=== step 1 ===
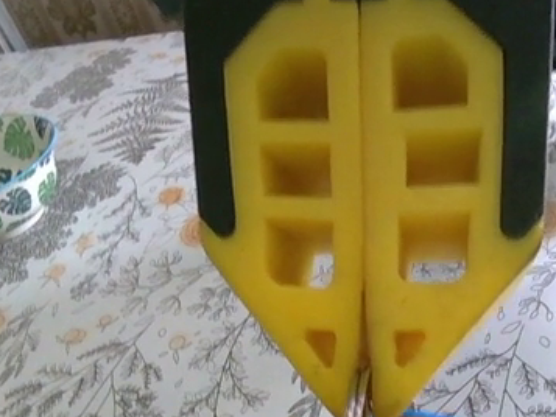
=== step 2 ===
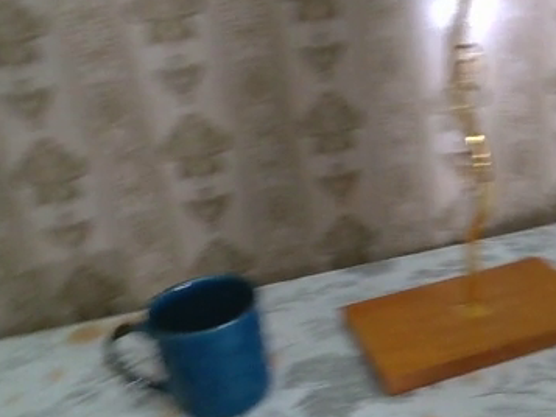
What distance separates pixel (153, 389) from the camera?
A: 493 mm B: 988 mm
A: 493 mm
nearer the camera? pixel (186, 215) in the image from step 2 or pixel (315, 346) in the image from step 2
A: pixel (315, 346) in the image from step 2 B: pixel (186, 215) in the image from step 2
A: pixel (315, 346) in the image from step 2
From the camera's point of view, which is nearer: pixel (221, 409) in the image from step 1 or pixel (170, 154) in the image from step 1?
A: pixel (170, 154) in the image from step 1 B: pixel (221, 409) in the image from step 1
B: pixel (221, 409) in the image from step 1
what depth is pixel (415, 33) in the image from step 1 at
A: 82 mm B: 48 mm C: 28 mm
A: 82 mm
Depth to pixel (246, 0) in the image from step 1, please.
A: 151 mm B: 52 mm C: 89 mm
C: 89 mm
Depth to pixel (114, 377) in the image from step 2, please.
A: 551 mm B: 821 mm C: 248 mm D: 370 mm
A: 551 mm
